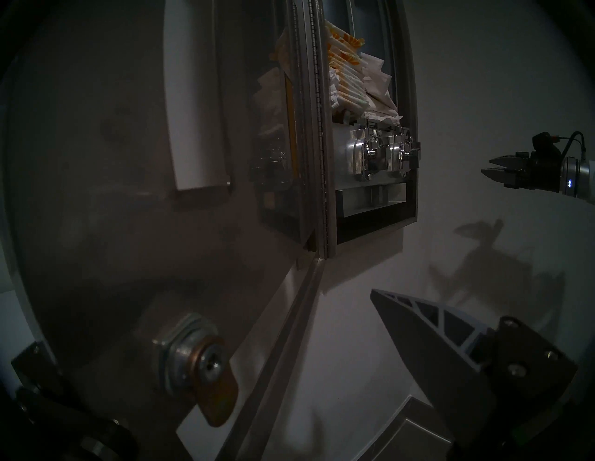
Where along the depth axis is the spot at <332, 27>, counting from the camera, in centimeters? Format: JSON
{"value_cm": 26.7}
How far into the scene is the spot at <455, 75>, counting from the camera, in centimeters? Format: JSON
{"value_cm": 56.1}
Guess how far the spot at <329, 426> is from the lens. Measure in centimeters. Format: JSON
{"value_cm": 49.4}
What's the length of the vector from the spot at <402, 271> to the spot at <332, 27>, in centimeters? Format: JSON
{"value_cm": 57.1}
